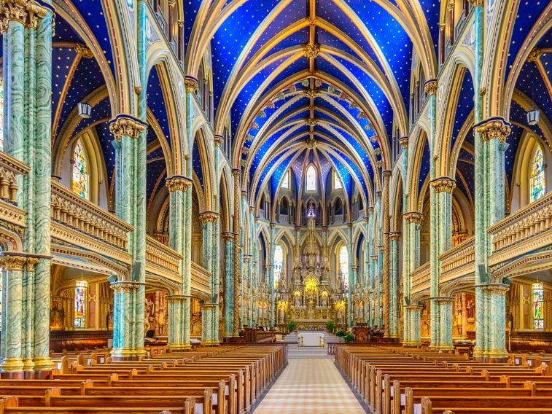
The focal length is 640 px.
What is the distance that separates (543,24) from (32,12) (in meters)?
13.1

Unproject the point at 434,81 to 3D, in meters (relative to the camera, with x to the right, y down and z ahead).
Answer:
(6.12, -4.84, 24.28)

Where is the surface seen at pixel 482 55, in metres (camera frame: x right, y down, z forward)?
(5.87, -4.31, 17.85)

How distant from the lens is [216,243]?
32.5 metres

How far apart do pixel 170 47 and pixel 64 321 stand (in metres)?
14.3

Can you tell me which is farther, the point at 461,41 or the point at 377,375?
the point at 461,41

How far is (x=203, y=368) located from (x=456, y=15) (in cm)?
1556

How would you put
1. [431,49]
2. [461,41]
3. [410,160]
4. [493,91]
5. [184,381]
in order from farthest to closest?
1. [410,160]
2. [431,49]
3. [461,41]
4. [493,91]
5. [184,381]

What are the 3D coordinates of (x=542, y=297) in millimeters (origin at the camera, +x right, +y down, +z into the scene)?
(12000, 4052, 28251)

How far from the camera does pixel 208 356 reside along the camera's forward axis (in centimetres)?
1876

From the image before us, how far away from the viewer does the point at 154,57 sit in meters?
20.5

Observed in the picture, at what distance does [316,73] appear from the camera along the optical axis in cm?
3873

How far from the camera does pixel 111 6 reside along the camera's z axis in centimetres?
1670

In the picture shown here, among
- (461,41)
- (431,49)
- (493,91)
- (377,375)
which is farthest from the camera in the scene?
(431,49)

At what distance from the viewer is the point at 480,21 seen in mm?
18097

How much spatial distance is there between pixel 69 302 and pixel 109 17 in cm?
1739

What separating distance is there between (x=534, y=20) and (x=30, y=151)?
13.2m

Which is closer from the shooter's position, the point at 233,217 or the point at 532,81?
the point at 532,81

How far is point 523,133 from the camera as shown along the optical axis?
27.9m

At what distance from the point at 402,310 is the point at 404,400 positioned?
1059 inches

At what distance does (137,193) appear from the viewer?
1862 cm

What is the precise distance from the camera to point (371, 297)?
158ft

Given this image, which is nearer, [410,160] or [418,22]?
[418,22]
